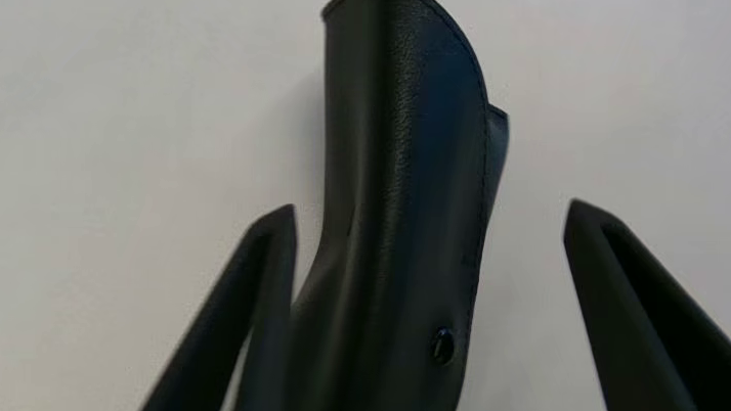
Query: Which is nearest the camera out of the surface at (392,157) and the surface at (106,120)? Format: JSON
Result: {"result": "surface at (392,157)"}
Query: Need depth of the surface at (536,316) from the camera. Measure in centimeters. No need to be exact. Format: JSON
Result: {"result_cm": 22}
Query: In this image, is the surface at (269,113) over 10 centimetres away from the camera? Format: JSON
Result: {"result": true}
